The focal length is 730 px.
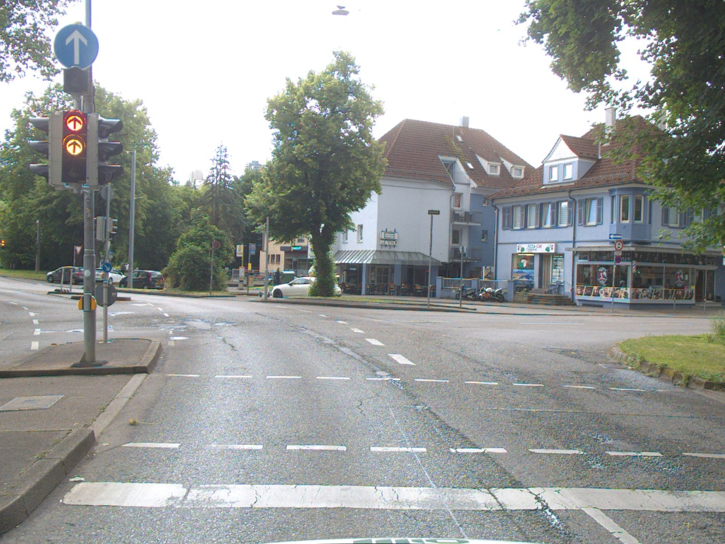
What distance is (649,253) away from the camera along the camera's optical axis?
1729 inches

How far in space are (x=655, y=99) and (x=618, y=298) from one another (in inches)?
1151

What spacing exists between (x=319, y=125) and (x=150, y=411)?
2772cm

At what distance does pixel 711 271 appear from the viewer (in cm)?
4648

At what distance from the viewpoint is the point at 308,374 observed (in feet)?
34.9

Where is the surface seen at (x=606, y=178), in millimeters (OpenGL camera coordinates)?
(15227, 5566, -45492)

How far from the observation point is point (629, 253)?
43.4 meters

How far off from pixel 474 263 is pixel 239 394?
2096 inches

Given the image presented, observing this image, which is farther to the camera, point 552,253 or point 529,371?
point 552,253

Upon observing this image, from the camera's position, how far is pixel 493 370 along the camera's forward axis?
11.8 m

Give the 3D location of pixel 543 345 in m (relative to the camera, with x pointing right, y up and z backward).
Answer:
(4.20, -1.63, -16.89)

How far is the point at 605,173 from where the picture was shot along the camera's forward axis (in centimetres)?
4643

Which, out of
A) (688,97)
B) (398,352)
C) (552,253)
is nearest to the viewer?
(398,352)

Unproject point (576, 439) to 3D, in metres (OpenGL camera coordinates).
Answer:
(1.99, -1.49, -6.81)

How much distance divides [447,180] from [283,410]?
171 feet

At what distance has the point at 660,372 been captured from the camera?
12.1m

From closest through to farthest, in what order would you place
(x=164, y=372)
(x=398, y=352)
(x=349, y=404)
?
(x=349, y=404), (x=164, y=372), (x=398, y=352)

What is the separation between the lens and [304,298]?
3729cm

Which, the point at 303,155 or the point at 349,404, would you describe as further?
the point at 303,155

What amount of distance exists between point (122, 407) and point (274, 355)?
5.28 metres

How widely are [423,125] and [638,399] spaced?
56458 millimetres

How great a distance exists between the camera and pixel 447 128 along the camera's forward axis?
6520cm

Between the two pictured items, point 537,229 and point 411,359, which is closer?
point 411,359
